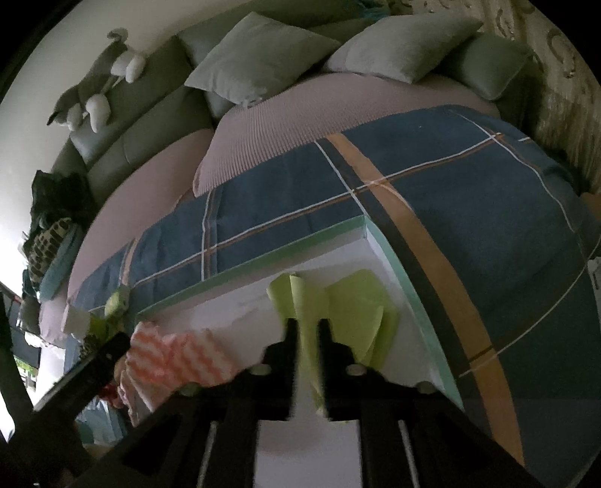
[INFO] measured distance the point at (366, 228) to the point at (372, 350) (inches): 4.2
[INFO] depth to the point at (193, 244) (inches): 11.7
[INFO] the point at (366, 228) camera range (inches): 8.0
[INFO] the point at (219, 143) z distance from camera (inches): 19.6
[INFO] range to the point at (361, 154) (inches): 11.2
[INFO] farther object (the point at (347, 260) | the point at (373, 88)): point at (373, 88)
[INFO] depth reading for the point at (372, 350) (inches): 6.2
